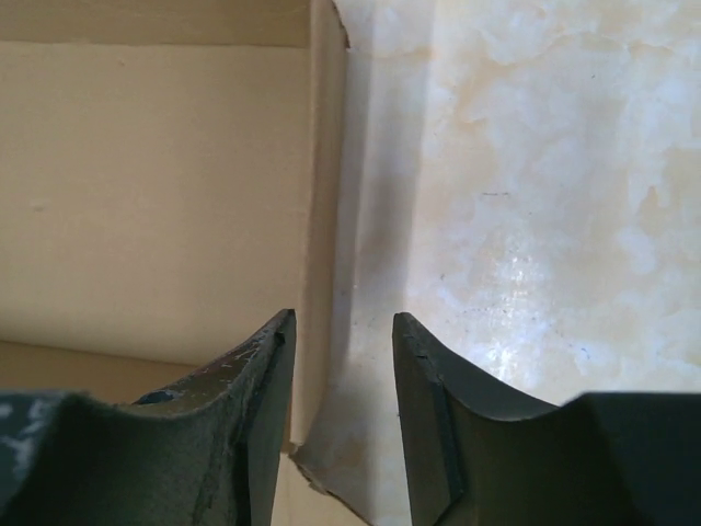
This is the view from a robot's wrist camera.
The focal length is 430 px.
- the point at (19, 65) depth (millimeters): 239
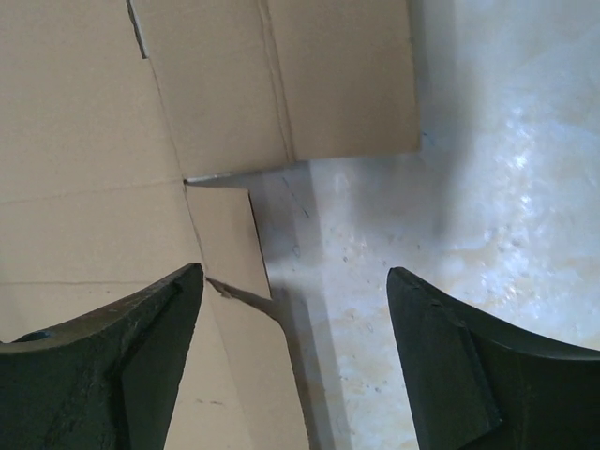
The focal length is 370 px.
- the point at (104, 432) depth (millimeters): 76
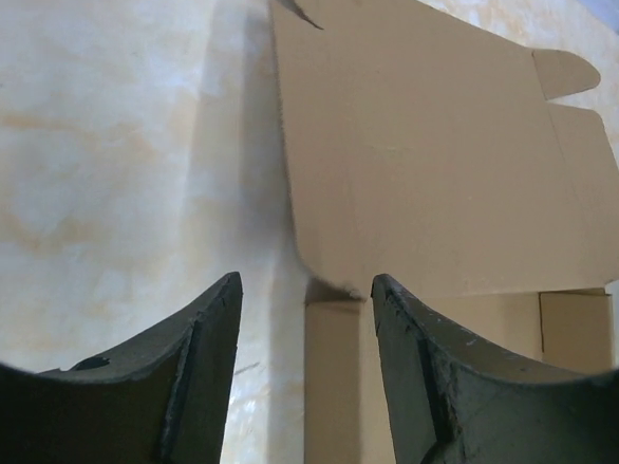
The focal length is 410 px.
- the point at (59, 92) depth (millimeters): 211
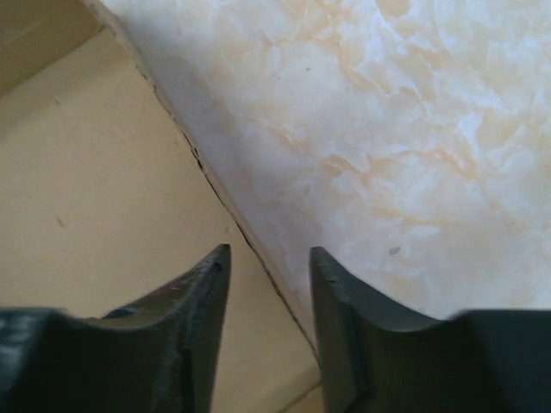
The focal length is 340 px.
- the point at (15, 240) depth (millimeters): 199
